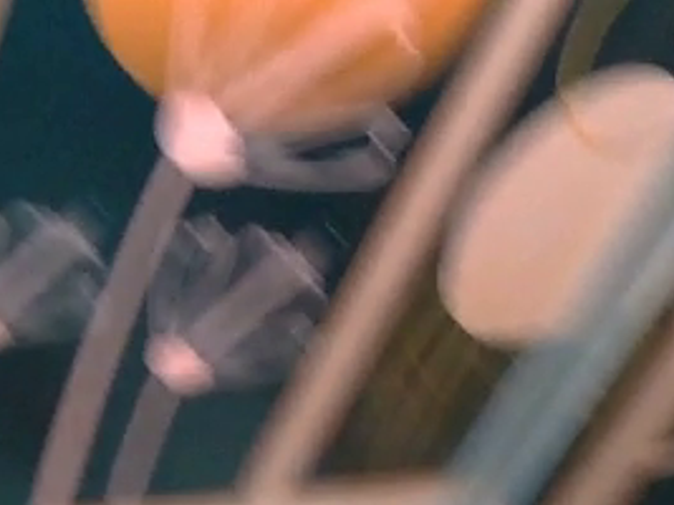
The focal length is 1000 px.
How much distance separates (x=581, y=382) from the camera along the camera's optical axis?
2.924 feet

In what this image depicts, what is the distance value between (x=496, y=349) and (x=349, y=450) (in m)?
0.150

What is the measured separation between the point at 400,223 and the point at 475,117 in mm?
88

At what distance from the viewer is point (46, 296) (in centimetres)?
56.2

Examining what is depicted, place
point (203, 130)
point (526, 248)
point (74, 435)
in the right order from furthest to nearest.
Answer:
1. point (526, 248)
2. point (74, 435)
3. point (203, 130)

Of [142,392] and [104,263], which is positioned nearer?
[104,263]

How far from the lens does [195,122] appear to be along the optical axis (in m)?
0.545

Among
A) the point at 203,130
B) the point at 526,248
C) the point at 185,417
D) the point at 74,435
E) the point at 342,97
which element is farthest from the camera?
the point at 526,248

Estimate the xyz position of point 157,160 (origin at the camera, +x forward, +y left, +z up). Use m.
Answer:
(0.547, 0.099, 0.051)

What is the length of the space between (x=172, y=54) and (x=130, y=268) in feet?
0.452

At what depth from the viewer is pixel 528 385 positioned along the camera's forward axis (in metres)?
0.905

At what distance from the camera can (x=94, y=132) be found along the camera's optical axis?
51.5 centimetres

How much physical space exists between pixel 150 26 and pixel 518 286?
0.421 m

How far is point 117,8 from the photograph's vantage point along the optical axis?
1.573 feet

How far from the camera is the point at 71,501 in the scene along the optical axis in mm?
678

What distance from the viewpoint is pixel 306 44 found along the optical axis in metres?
0.553

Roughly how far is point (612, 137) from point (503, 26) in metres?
0.178

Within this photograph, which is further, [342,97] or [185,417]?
[185,417]

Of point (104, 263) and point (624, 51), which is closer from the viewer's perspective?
point (104, 263)

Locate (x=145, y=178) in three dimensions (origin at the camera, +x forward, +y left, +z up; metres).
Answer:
(0.550, 0.106, 0.041)

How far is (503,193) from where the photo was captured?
0.728 m

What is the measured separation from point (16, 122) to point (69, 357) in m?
0.169

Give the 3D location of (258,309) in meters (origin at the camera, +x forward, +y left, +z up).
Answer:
(0.665, 0.052, -0.037)
